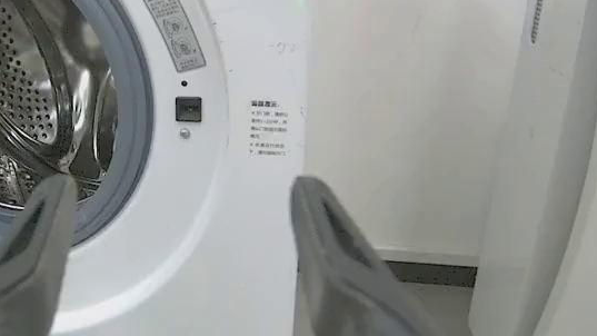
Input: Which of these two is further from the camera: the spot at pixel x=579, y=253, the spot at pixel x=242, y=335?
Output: The spot at pixel x=579, y=253
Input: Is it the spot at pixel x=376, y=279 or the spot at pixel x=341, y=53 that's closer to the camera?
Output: The spot at pixel x=376, y=279
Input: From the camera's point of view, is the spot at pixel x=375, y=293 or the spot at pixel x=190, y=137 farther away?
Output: The spot at pixel x=190, y=137
